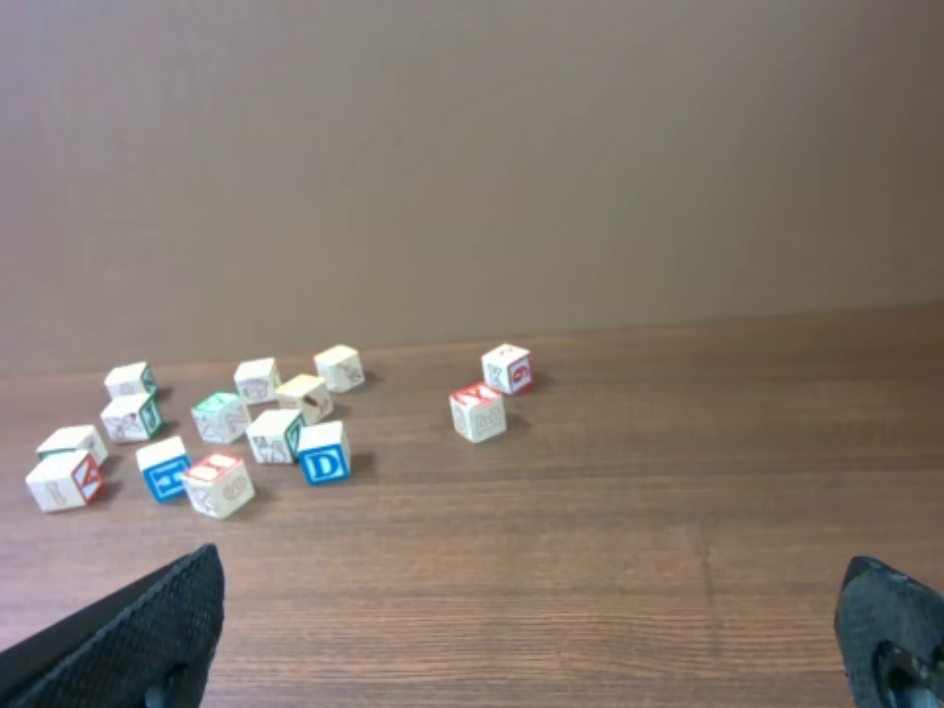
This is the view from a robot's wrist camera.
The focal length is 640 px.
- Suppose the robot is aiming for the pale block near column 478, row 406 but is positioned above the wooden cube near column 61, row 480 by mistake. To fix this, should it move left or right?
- Right.
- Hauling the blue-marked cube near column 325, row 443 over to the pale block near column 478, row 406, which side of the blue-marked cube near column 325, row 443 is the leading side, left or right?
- Right.
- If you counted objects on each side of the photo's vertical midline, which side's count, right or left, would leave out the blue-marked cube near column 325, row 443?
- Right.
